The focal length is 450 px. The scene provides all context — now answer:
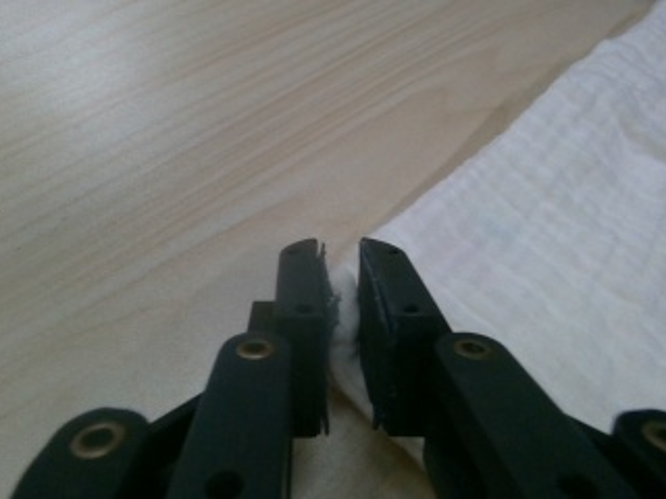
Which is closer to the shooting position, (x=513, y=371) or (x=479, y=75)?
(x=513, y=371)

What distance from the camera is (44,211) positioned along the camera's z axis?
0.12 meters

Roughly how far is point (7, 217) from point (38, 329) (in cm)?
3.6

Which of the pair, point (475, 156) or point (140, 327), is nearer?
point (140, 327)

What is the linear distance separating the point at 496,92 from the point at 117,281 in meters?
0.15

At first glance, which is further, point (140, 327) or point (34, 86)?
point (34, 86)

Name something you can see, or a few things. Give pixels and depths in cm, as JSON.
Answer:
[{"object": "cloth", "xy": [606, 238], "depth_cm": 14.3}]

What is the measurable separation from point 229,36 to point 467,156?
0.10 metres

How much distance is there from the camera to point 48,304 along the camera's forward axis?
4.11 inches

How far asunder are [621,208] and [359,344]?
109 mm

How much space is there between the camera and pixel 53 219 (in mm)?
116

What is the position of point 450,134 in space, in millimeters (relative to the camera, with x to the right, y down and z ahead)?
(40, -39, 158)

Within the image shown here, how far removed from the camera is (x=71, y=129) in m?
0.13

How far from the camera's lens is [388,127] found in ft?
0.51

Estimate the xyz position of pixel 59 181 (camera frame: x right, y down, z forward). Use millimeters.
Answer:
(-78, -19, 123)

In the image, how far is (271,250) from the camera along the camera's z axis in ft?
0.40

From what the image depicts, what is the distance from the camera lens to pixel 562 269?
134 millimetres

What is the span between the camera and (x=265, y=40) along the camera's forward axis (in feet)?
0.56
